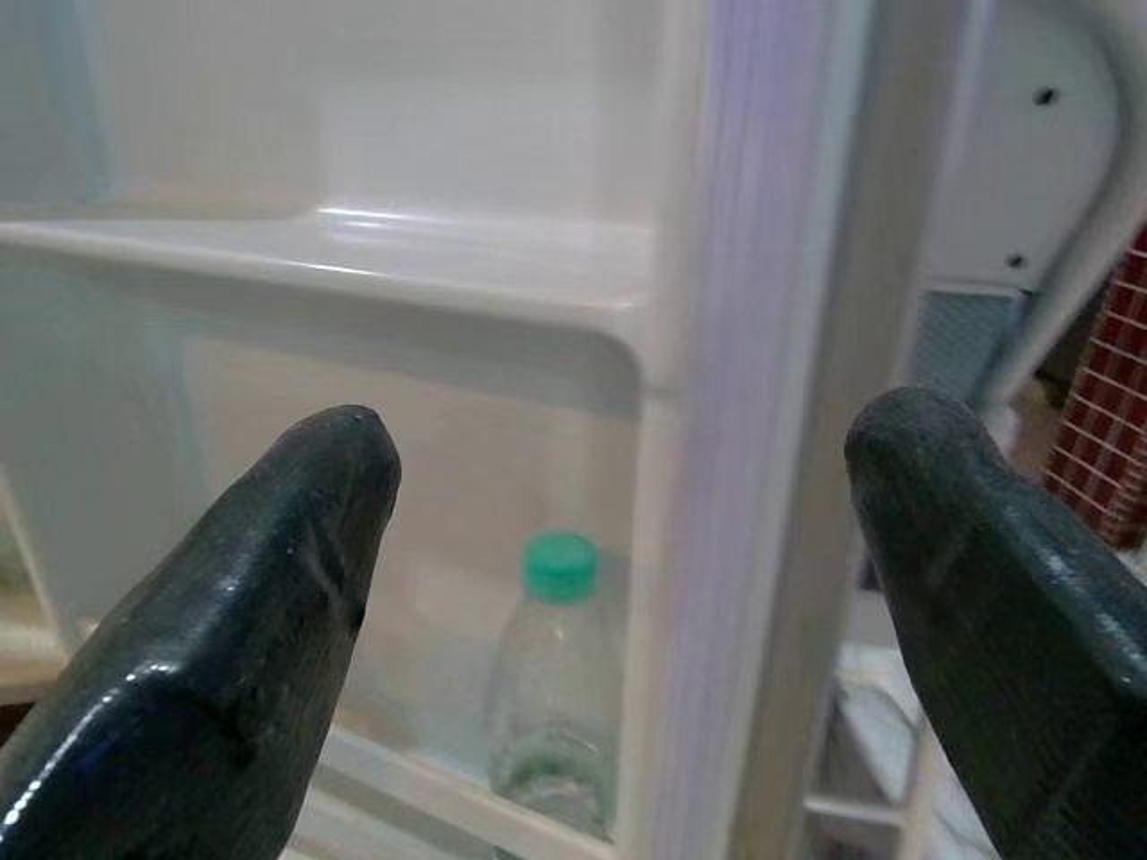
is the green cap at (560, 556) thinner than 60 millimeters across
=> yes
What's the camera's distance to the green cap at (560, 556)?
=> approx. 272 millimeters
